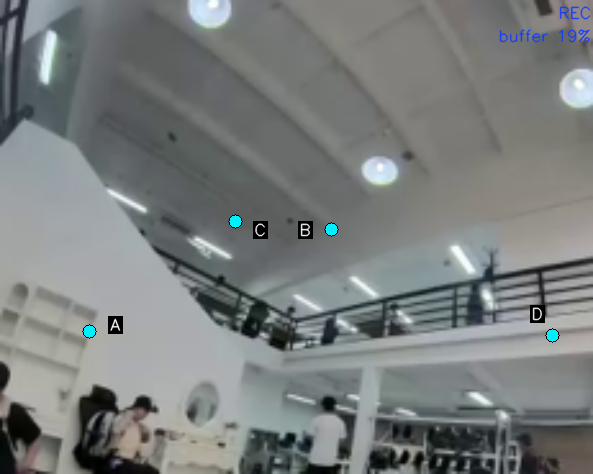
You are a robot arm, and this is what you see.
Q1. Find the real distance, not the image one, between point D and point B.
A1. ~5.07 metres

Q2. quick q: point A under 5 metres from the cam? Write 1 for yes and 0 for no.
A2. 1

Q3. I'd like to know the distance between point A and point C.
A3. ~5.16 metres

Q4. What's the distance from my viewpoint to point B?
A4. ~7.02 metres

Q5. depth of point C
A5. ~7.73 metres

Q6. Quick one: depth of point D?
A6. ~2.53 metres

